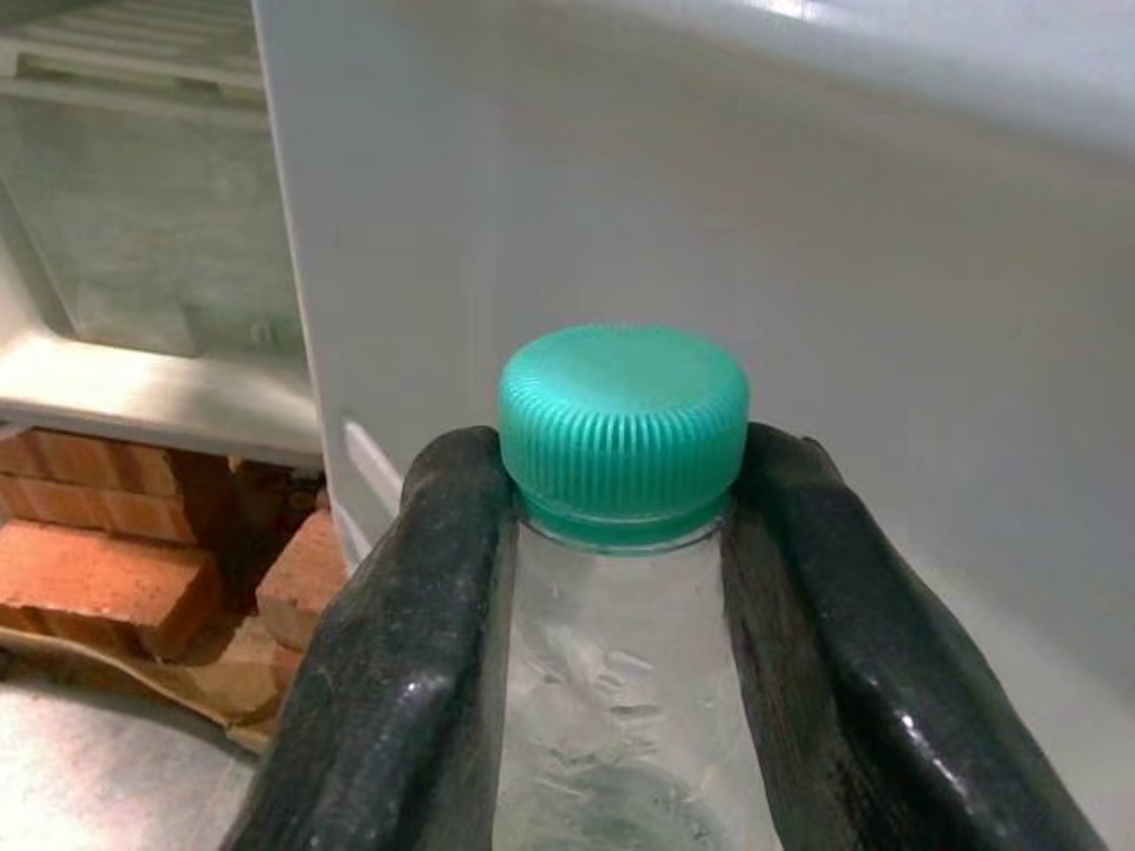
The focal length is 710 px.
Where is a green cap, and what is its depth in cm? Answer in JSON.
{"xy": [619, 431], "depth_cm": 7.3}
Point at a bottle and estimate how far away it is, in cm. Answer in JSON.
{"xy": [612, 708], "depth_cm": 10.5}
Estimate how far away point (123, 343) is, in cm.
64.4
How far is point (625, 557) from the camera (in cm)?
8.2
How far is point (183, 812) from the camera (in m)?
0.60
